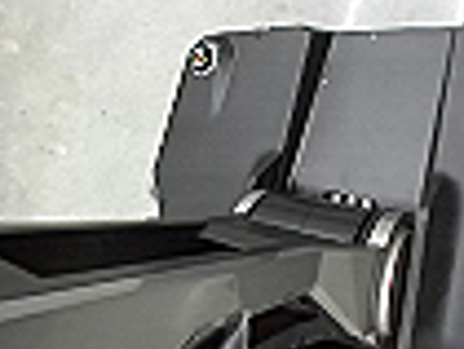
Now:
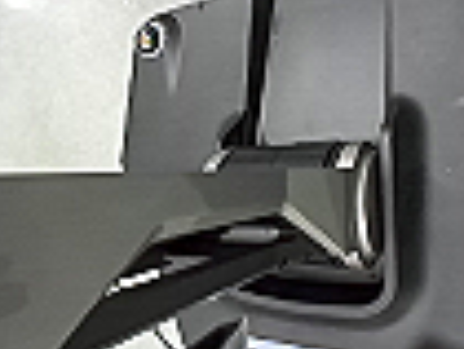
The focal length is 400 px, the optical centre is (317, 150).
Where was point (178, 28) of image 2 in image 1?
[232, 51]
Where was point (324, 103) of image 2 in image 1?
[363, 158]
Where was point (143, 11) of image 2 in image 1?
[199, 16]
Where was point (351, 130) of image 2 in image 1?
[386, 192]
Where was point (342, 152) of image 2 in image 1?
[377, 224]
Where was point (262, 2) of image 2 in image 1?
[320, 41]
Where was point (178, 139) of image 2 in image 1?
[213, 162]
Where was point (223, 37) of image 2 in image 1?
[274, 71]
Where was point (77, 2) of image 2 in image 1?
out of view
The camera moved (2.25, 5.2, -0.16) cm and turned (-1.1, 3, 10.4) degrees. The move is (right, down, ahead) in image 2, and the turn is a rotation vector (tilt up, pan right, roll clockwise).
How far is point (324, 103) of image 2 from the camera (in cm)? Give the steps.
Match in image 1: (363, 158)
Lens distortion: small
With the camera's turn undone = (363, 158) rotated by (1.1, -3, -10.4) degrees = (342, 144)
Shift in y = 144 - 103 = 41 px
Pixels from centre = 144 - 150 = -6 px
Depth = (focal length · move down - pixels from centre · move ahead) / shift = (400 · 5.2 - (-6) · (-0.16)) / 41 = (2080 - 0.96) / 41 = 2079.04 / 41 = 50.7 cm
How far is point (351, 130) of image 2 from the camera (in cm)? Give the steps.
Match in image 1: (386, 192)
Lens distortion: small
With the camera's turn undone = (386, 192) rotated by (1.1, -3, -10.4) degrees = (370, 173)
Shift in y = 173 - 130 = 43 px
Pixels from centre = 173 - 150 = 23 px
Depth = (focal length · move down - pixels from centre · move ahead) / shift = (400 · 5.2 - 23 · (-0.16)) / 43 = (2080 - (-3.68)) / 43 = 2083.68 / 43 = 48.5 cm
